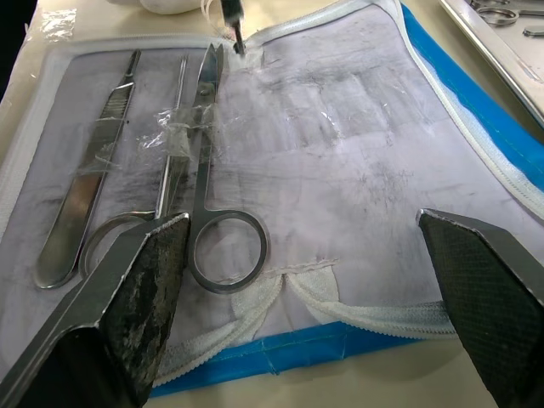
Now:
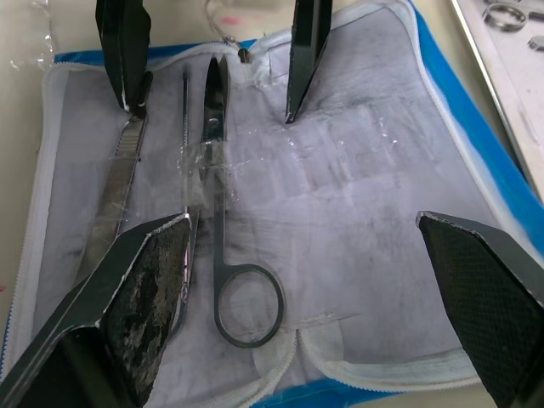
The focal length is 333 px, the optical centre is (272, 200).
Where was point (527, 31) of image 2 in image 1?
[521, 25]
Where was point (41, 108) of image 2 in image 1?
[39, 86]
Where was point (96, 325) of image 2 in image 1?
on the gripper
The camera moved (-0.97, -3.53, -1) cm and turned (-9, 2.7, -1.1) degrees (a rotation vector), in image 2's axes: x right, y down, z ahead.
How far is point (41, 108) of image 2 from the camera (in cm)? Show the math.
Same point in image 1: (39, 86)
Lens distortion: small
With the camera's turn undone = (39, 86) rotated by (9, -2.7, 1.1) degrees = (-1, 13)
Disparity in y = 13 - 108 = -95 px
Pixels from centre = 13 - 200 = -187 px
Depth = (focal length · move down - pixels from centre · move ahead) / disparity = (333 · (-3.53) - (-187) · (-1)) / (-95) = (-1175.49 - 187) / (-95) = -1362.49 / (-95) = 14.3 cm
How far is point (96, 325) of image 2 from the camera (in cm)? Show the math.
Same point in image 1: it moves with the camera, so can't triangulate
Estimated depth ≈ 5.3 cm
